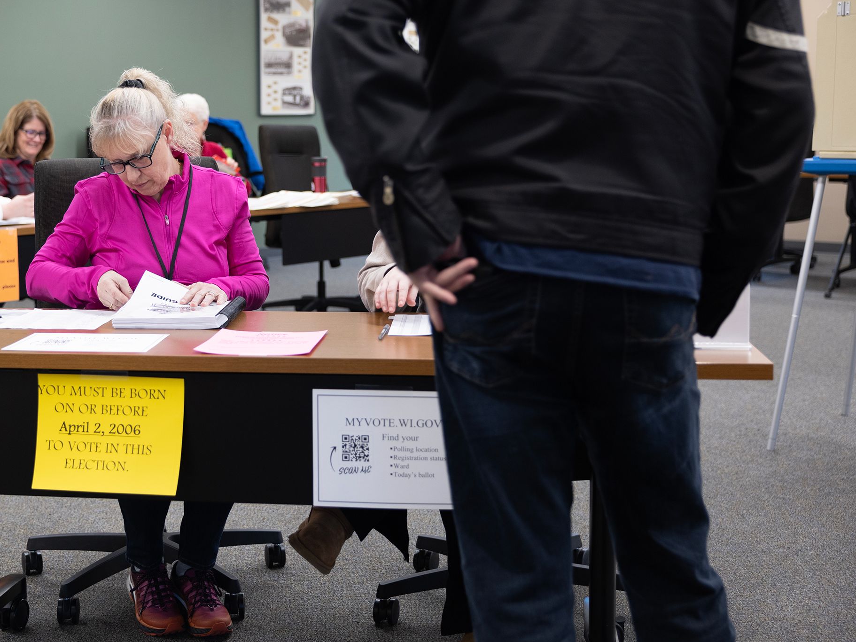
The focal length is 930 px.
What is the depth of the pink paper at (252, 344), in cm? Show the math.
Opposite edges: (203, 343), (318, 343)
Physical size ≈ 19.3 cm
Size in pixels = 318 - 203 = 115 px
Distance from the camera = focal length * physical size / size in pixels = 930 * 19.3 / 115 = 156.1 cm
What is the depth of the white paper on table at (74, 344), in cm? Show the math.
Opposite edges: (15, 341), (157, 344)
Physical size ≈ 24.0 cm
Size in pixels = sqrt((157 - 15)^2 + (344 - 341)^2) = 142 px
Distance from the camera = focal length * physical size / size in pixels = 930 * 24.0 / 142 = 157.2 cm
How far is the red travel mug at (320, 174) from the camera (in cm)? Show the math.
Opposite edges: (319, 156), (319, 192)
Physical size ≈ 19.0 cm
Size in pixels = 192 - 156 = 36 px
Distance from the camera = focal length * physical size / size in pixels = 930 * 19.0 / 36 = 490.8 cm
